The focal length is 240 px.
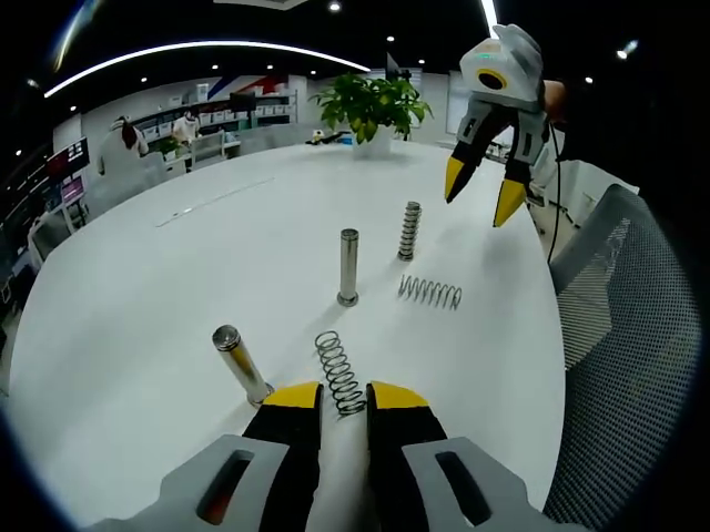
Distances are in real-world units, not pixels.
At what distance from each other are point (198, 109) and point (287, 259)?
5.465 m

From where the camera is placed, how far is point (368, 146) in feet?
2.312

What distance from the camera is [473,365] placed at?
133mm

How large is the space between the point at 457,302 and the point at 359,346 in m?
0.092

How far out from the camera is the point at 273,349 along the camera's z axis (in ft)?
0.470

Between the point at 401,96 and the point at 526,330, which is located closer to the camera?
the point at 526,330

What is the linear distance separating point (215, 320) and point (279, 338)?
0.189 feet

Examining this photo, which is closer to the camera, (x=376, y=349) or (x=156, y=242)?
(x=376, y=349)

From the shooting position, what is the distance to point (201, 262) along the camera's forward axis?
224 millimetres

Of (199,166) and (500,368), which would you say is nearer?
(500,368)

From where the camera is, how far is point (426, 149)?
123.0cm

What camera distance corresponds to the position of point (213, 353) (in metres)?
0.135

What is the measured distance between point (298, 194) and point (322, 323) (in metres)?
0.304

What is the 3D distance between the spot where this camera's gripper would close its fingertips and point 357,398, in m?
0.011

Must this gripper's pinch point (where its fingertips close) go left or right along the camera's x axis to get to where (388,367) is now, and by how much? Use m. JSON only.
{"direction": "right", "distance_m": 0.020}

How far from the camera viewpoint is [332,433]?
0.331ft

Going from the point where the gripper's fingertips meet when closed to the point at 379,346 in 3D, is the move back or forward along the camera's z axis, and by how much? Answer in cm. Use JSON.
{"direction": "forward", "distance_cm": 3.3}

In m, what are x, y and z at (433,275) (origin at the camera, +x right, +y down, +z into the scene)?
(0.078, 0.000, 0.212)

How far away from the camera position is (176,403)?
100 mm

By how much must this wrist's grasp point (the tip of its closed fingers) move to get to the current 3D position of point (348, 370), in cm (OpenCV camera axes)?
(-0.4, -0.1, 1.8)

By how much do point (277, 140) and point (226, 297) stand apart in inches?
84.13

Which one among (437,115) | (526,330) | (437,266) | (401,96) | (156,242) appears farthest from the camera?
(437,115)

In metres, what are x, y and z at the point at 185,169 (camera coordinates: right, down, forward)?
(-1.935, -1.248, 2.050)

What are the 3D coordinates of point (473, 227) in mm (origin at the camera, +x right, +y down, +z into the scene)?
(181, -70, 308)

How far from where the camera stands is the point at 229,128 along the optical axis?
3.860 metres

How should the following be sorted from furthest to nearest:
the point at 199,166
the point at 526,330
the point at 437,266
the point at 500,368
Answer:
the point at 199,166 > the point at 437,266 > the point at 526,330 > the point at 500,368

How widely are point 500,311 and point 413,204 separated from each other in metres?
0.125
